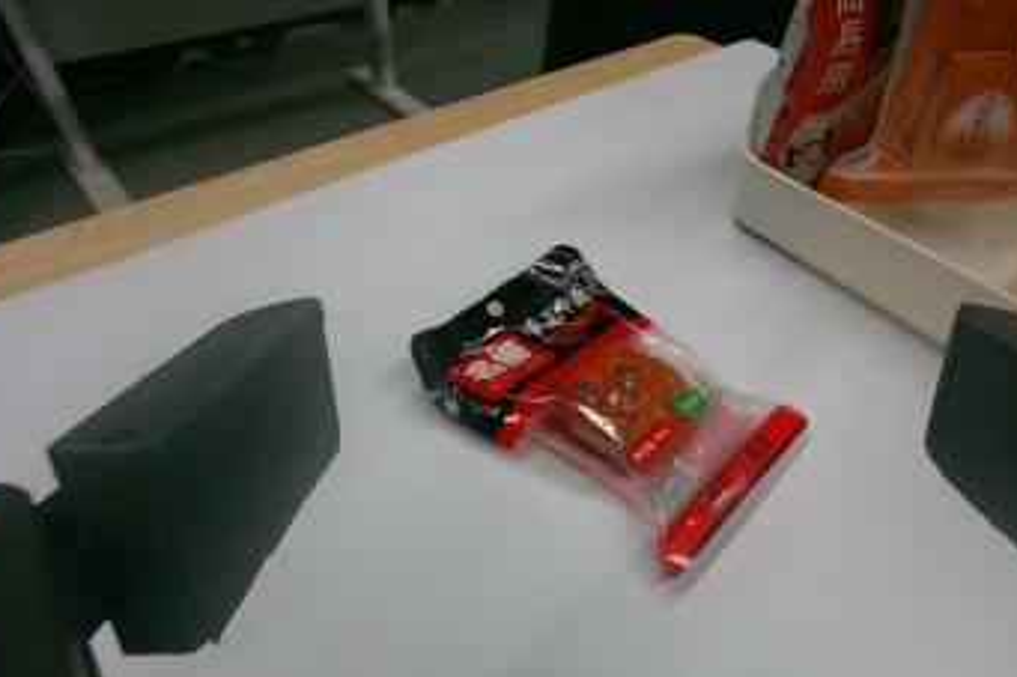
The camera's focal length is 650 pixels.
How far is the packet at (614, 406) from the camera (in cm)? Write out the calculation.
Actual span ≈ 15.2 cm
Edges: (478, 305), (741, 501)
Span in pixels = √((741 − 478)² + (501 − 305)²) = 328 px
Distance = focal length × actual span / span in pixels = 650 × 15.2 / 328 = 30.1 cm
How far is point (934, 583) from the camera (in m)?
0.255
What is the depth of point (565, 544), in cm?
24.9
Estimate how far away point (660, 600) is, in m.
0.238
